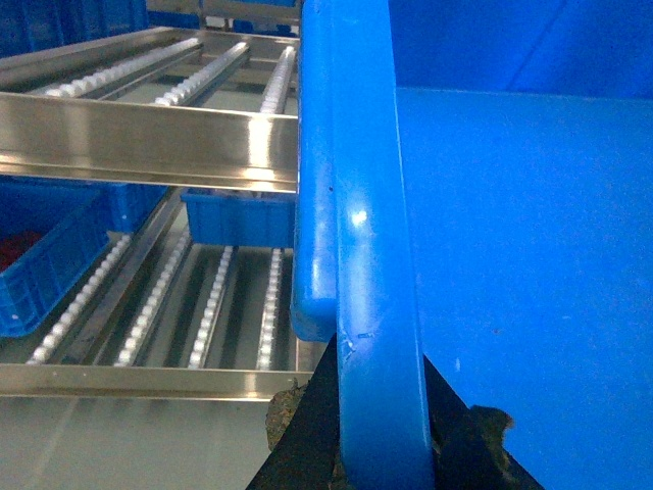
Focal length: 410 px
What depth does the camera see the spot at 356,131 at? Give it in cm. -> 8.6 cm
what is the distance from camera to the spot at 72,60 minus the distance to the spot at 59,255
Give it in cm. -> -19.7 cm
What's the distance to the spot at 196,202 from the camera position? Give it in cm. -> 116.2 cm
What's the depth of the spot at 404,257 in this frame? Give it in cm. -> 7.6 cm
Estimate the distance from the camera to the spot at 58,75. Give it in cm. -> 75.5 cm
